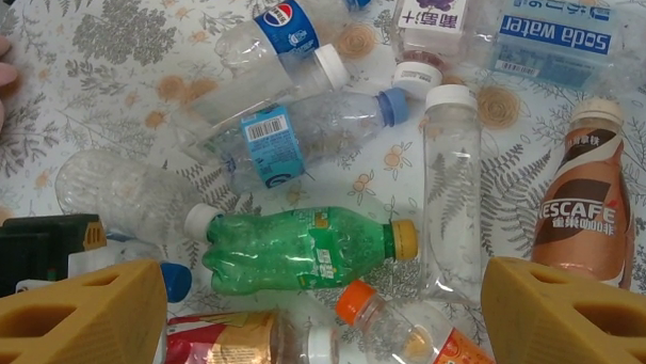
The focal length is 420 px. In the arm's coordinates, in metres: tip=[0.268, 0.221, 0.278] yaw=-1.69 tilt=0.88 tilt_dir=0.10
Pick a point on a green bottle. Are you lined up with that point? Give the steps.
Green bottle: pixel (299, 247)
Going straight down, the gripper lands at: (410, 294)
Offset right in the image ≈ -0.072 m
Offset up in the image ≈ 0.033 m
Image right, in the arm's axes = (cos(yaw), sin(yaw)) = (cos(-1.69), sin(-1.69)) = (-0.119, -0.993)
Image up, in the arm's axes = (-sin(yaw), cos(yaw)) = (0.993, -0.119)
Move = offset right · image right + offset up · image up = -0.072 · (-0.119, -0.993) + 0.033 · (0.993, -0.119) = (0.041, 0.068) m
Target = tip + move = (0.268, 0.221) + (0.041, 0.068) = (0.309, 0.289) m
Distance to move = √(0.041² + 0.068²) = 0.079 m
Lined up (within 0.02 m)? 0.079 ≥ 0.02, so no
